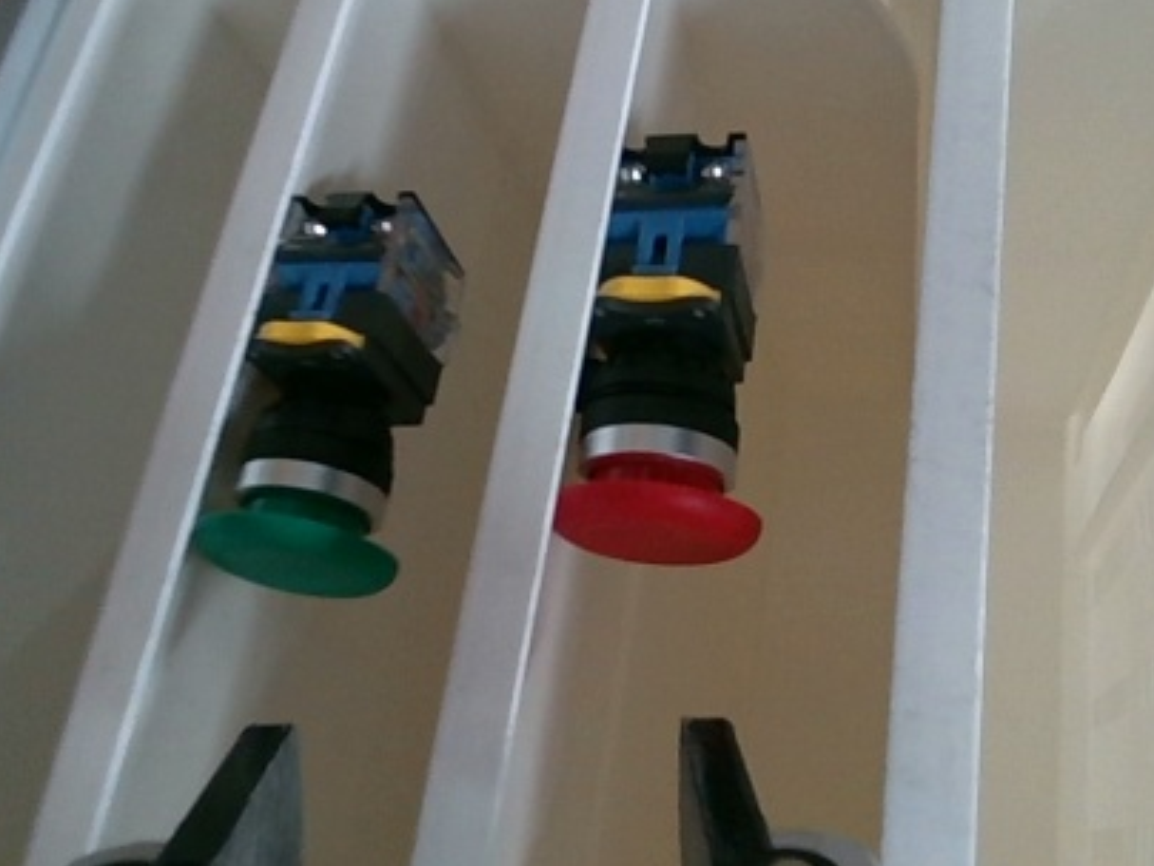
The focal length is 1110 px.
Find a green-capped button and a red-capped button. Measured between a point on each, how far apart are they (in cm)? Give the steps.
Green-capped button: at (314, 448), depth ≈ 20.5 cm
Red-capped button: at (659, 414), depth ≈ 19.2 cm
Gap in the image plane ≈ 6.3 cm
Depth gap = 20.5 − 19.2 = 1.3 cm
Total distance = √(gap in the image plane² + depth gap²) = √(6.3² + 1.3²) = 6.4 cm
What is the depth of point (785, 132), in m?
0.293
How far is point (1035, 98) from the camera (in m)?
0.269
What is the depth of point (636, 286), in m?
0.193
